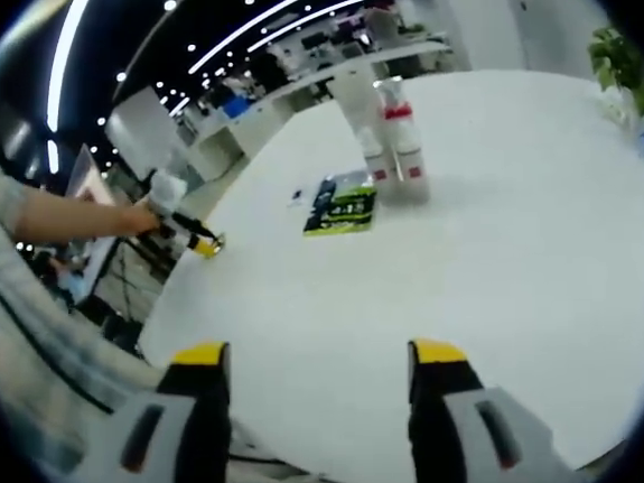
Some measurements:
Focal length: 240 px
**Question:** Say the depth of the spot at [490, 225].
**Answer:** about 9.7 inches

**Question:** Could you estimate how far the spot at [231, 149] is from the camera?
**Answer:** about 137.6 inches

**Question:** The spot at [157, 152] vs the spot at [391, 322], which is nearer the lens?
**Answer:** the spot at [391, 322]

**Question:** The spot at [445, 239] and the spot at [157, 152]: distance?
**Answer:** about 186.2 inches

**Question:** What's the depth of the spot at [307, 308] in this frame?
**Answer:** about 11.4 inches

**Question:** From the camera, how far is the spot at [445, 239]?
**Answer:** about 10.6 inches

**Question:** What depth does the camera see the spot at [325, 439] at?
**Answer:** about 6.4 inches

